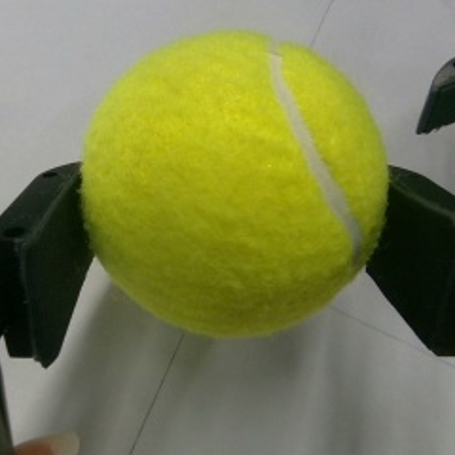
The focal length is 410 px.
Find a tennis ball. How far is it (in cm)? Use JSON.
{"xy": [236, 171], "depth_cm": 6.8}
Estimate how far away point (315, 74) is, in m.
0.073
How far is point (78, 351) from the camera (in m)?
0.120
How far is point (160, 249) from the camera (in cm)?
7.5
